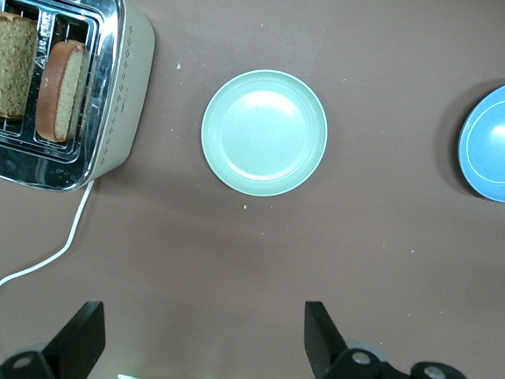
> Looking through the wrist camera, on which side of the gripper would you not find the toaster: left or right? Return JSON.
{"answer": "right"}
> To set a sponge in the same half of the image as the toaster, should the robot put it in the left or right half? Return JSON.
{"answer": "left"}
